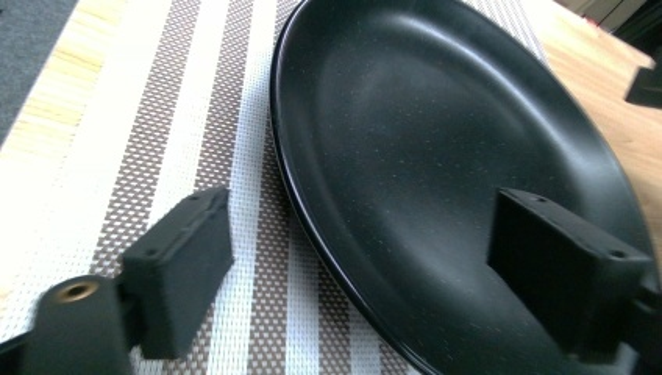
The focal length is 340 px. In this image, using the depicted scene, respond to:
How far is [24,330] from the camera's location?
3.13 inches

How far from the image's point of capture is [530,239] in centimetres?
8.2

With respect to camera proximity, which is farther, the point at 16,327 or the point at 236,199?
the point at 236,199

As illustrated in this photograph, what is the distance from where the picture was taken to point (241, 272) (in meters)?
0.108

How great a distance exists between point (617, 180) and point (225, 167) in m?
0.213

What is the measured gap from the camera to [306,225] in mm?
96

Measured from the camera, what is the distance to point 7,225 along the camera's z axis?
88 millimetres

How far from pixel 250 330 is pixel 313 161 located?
6.2cm

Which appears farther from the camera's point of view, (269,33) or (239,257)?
(269,33)

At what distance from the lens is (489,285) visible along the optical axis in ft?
0.450

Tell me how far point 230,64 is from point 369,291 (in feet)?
0.356

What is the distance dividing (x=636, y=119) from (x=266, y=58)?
0.370 meters

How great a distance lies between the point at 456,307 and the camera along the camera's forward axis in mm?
118

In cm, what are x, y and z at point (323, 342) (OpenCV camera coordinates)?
(-0.2, 5.0, 11.0)

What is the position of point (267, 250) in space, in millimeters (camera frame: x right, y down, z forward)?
(-21, 21, 115)

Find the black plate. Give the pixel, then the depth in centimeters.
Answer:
[436, 157], 17.0 centimeters

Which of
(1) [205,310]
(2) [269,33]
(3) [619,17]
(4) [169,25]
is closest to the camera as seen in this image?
(1) [205,310]

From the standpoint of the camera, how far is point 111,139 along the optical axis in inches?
4.26
